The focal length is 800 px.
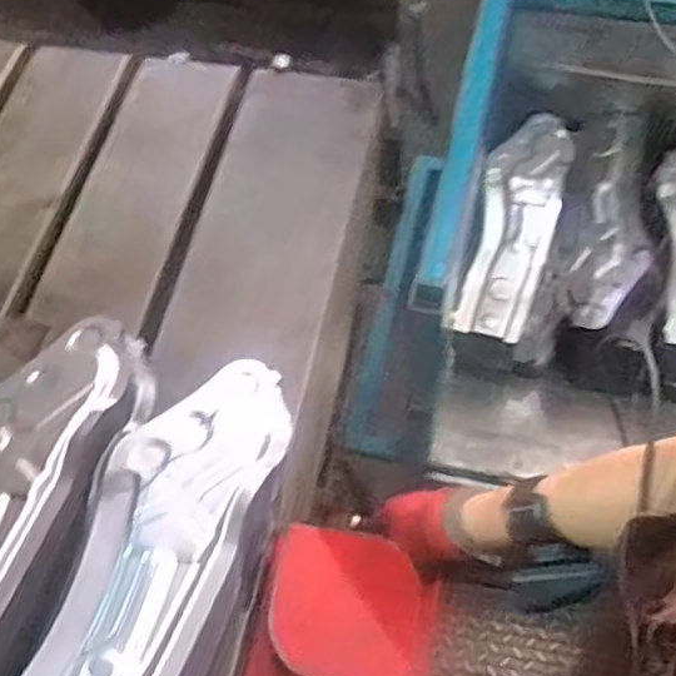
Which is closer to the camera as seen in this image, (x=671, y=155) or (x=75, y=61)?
(x=75, y=61)

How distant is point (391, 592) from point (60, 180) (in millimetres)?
613

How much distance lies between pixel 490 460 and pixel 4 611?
80.5 cm

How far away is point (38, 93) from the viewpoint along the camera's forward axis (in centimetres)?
103.8

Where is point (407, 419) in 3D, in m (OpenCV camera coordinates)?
(0.108, 0.127, 1.226)

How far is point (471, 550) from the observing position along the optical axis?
605mm

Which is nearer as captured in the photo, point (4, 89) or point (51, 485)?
point (51, 485)

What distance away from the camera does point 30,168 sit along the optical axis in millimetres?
942

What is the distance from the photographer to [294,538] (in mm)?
644

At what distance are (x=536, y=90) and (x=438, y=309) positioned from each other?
0.40 meters

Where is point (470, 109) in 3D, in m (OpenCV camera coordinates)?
(0.216, -0.372, 1.317)

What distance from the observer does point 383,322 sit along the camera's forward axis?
4.042 feet

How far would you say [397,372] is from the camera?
1236 millimetres

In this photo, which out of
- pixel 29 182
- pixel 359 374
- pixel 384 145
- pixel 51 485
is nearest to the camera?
pixel 51 485

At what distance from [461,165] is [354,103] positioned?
14.78 inches

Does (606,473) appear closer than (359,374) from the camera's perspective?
Yes

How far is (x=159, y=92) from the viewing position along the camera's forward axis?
999mm

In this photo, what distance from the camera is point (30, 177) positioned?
938mm

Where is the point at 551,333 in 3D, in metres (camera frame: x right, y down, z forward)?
(0.326, -0.006, 1.213)

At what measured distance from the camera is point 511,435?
1231mm

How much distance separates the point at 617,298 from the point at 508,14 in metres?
0.46

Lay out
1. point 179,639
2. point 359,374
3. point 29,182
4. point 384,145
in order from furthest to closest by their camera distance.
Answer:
point 359,374
point 384,145
point 29,182
point 179,639

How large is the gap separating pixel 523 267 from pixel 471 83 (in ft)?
1.04
